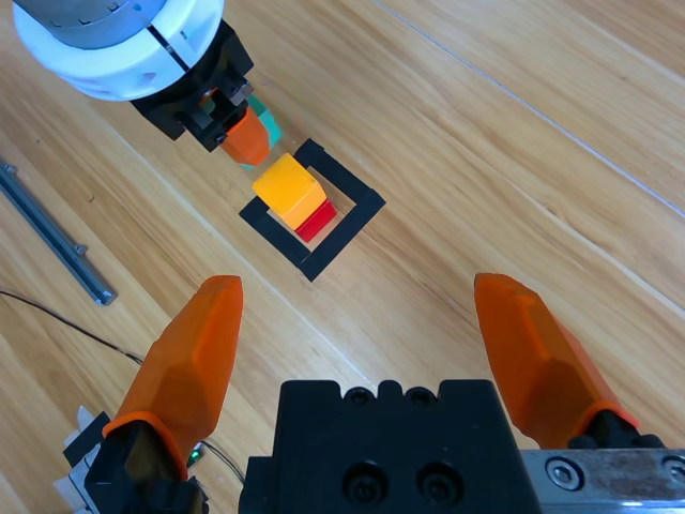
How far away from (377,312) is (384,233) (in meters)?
0.07

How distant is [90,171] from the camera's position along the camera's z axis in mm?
447

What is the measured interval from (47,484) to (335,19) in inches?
21.28

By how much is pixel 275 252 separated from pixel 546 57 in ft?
1.03

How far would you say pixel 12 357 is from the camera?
0.42 metres

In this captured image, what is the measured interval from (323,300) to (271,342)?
0.06m

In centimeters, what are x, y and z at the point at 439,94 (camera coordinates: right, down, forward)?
(9.3, -16.5, 40.2)

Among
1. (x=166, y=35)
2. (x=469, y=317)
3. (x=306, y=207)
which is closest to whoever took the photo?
(x=166, y=35)

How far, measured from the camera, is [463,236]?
1.234 feet

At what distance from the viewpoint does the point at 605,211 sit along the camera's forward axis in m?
0.36

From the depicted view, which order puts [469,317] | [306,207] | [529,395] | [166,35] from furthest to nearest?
[469,317]
[306,207]
[166,35]
[529,395]

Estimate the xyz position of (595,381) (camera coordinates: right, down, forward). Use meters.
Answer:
(0.056, 0.026, 0.092)

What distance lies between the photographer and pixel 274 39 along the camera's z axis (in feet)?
1.45

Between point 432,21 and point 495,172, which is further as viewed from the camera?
point 432,21

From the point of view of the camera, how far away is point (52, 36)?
17.5cm

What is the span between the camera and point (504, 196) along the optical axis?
0.38m

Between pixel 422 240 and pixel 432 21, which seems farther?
pixel 432 21

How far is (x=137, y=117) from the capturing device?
0.45 metres

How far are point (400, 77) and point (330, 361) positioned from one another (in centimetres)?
28.1

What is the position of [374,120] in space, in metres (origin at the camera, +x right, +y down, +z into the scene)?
(0.031, -0.142, 0.408)

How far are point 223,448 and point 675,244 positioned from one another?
16.89 inches

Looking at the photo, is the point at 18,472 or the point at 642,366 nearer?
the point at 642,366

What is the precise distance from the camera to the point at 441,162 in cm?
39.0
